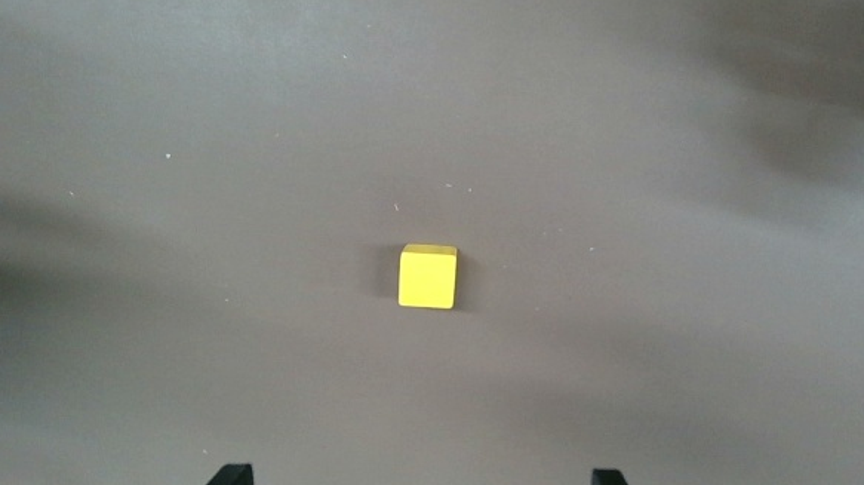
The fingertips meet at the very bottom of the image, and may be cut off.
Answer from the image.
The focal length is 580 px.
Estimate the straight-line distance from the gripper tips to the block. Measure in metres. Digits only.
0.357
